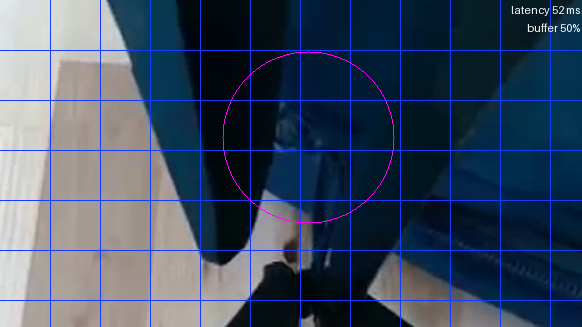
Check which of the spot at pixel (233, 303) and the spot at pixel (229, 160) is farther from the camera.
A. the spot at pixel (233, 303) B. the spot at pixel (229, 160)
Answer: A
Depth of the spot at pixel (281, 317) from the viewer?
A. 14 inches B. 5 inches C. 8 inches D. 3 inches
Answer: D
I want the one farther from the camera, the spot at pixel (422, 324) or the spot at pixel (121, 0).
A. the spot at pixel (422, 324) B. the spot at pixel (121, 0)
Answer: A
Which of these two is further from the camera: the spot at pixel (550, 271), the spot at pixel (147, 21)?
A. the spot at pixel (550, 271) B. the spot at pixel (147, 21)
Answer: A
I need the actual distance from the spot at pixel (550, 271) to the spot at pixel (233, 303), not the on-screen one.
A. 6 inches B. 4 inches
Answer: B
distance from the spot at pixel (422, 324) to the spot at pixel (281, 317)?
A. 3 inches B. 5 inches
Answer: B
